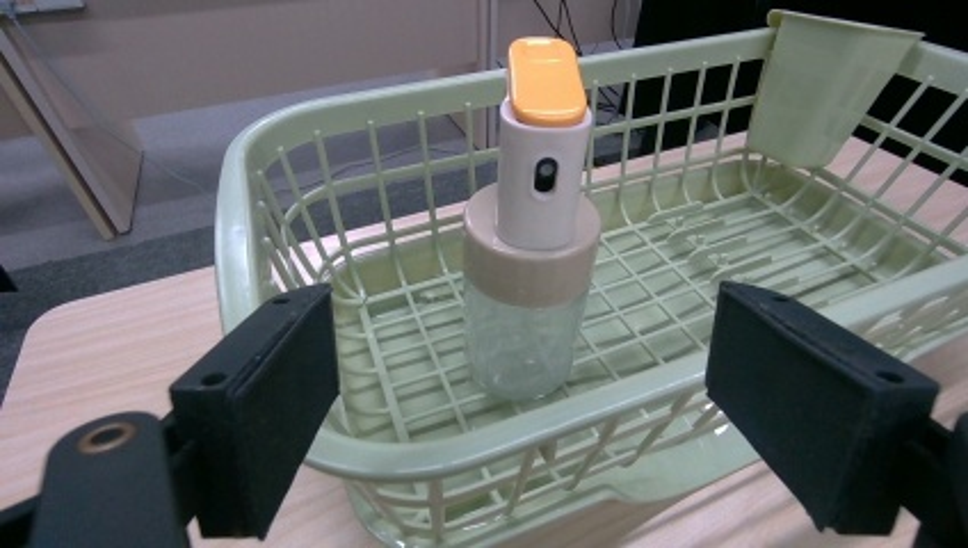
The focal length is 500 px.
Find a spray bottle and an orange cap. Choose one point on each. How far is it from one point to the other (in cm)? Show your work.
Spray bottle: pixel (533, 222), depth ≈ 18.9 cm
Orange cap: pixel (546, 90), depth ≈ 17.0 cm
Gap in the image plane ≈ 4.4 cm
Depth gap = 18.9 − 17.0 = 1.9 cm
Straight-line distance = √(gap in the image plane² + depth gap²) = √(4.4² + 1.9²) = 4.8 cm
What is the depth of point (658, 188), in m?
0.40
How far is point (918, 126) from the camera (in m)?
0.99
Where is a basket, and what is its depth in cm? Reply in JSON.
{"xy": [464, 466], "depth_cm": 11.8}
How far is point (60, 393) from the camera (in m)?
0.31
